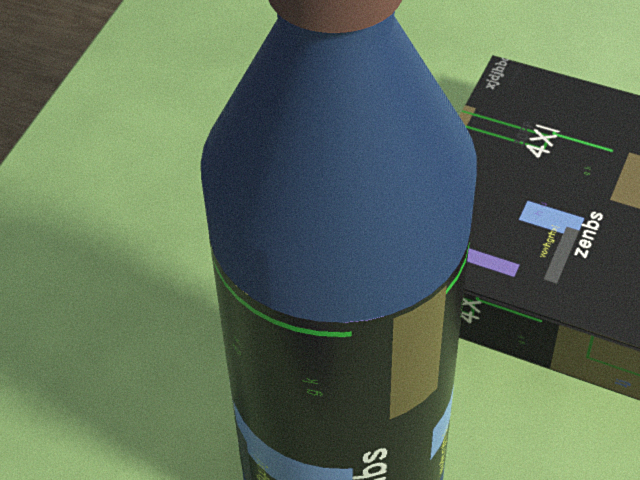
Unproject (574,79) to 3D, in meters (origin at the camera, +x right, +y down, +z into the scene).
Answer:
(0.105, -0.066, 0.502)

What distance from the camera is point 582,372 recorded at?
0.436 m

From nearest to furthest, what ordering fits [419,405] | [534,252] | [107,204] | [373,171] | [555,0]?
[373,171]
[419,405]
[534,252]
[107,204]
[555,0]

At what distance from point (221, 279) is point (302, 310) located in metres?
0.029

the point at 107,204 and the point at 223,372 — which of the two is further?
the point at 107,204

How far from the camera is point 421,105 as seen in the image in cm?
27.7

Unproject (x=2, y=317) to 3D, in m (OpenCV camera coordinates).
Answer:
(-0.121, 0.030, 0.464)

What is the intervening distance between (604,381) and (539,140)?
0.102 m

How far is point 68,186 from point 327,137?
26.2 centimetres

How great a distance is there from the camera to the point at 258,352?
320mm

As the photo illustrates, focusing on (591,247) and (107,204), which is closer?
(591,247)

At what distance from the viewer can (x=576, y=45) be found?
1.833 ft

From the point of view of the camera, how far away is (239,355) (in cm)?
33.3

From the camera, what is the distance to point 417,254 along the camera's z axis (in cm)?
28.6

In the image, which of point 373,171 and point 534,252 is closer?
point 373,171

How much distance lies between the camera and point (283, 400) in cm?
33.1

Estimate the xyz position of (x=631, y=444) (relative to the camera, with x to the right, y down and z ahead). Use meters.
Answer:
(0.108, 0.071, 0.422)

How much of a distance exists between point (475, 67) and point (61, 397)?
240 mm

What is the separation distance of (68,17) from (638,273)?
5.411 ft

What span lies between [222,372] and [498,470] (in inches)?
4.16

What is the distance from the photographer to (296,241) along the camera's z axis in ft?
0.918

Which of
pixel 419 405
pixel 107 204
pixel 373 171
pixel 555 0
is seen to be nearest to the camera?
pixel 373 171

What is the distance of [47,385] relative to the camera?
443 millimetres
